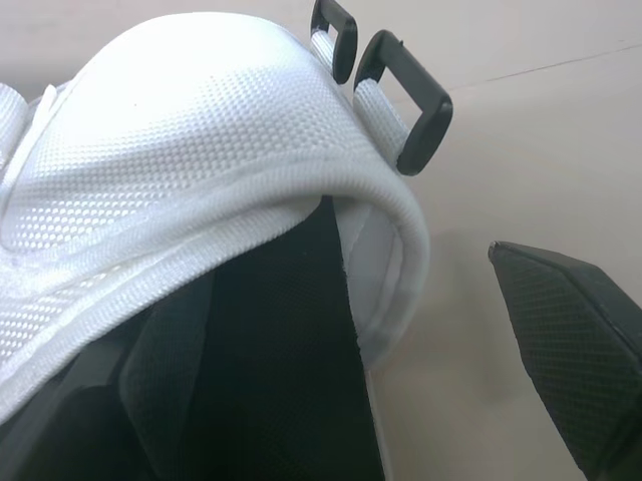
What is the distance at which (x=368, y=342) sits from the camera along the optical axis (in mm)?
89

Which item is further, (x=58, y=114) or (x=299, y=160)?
(x=58, y=114)

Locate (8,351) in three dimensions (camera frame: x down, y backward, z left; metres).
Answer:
(0.017, -0.062, 0.050)

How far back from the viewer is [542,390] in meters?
0.074

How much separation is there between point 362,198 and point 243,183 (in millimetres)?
22

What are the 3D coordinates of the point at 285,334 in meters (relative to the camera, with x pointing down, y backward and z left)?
(0.020, -0.085, 0.008)

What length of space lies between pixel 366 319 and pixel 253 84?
0.056 m

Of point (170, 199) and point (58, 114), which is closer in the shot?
point (170, 199)

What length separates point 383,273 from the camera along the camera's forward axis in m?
0.089

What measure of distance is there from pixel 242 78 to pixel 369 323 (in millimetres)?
59

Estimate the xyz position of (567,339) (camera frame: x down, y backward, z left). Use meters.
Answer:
(0.017, -0.068, -0.043)

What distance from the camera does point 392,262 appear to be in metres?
0.087

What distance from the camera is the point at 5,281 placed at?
0.221 ft

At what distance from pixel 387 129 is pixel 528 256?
4.0 cm

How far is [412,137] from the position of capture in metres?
0.080

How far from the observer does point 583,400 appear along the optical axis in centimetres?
6.4

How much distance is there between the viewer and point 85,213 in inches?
2.68

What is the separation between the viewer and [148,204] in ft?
0.210

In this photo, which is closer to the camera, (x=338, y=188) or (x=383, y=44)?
(x=338, y=188)

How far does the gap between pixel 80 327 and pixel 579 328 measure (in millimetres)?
79
